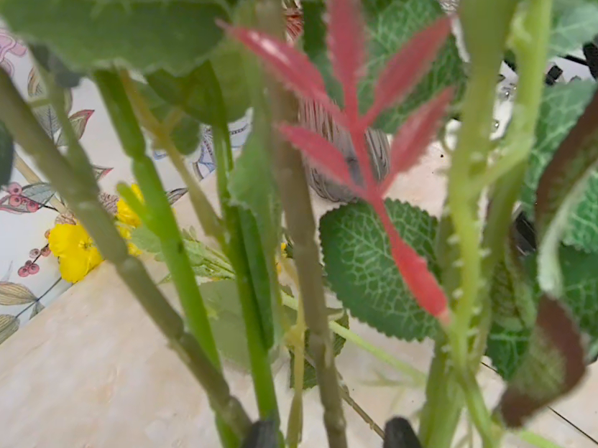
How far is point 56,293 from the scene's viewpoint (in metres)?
0.587

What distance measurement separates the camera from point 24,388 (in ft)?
1.570

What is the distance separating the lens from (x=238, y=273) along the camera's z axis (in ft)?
0.361

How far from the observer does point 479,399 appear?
93 mm

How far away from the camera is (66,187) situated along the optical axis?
8.2 centimetres

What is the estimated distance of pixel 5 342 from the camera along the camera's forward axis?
0.530 metres

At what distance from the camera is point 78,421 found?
0.438 metres

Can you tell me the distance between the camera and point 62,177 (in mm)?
81

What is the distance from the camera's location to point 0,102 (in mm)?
76
